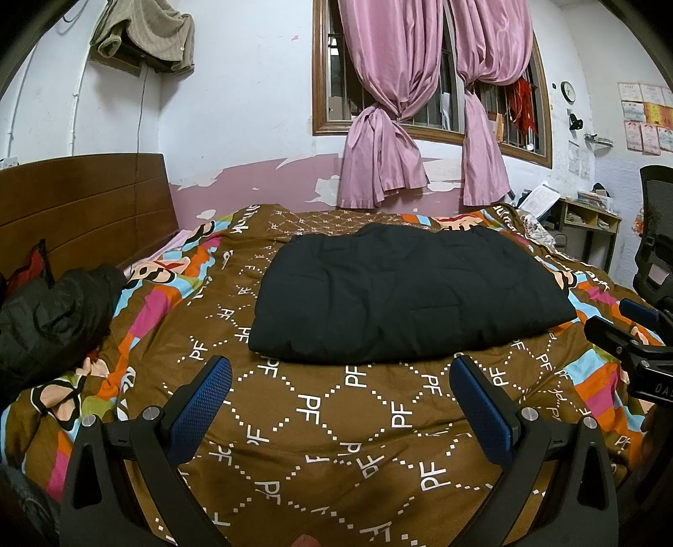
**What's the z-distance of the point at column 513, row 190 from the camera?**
About 128.2 cm

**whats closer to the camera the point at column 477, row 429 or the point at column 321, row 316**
The point at column 477, row 429

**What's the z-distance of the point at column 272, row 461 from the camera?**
About 19.1 cm

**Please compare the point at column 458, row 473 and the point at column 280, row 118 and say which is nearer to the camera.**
The point at column 458, row 473

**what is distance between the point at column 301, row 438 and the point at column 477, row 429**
About 19.3 cm

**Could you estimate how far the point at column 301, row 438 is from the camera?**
About 21.6 cm

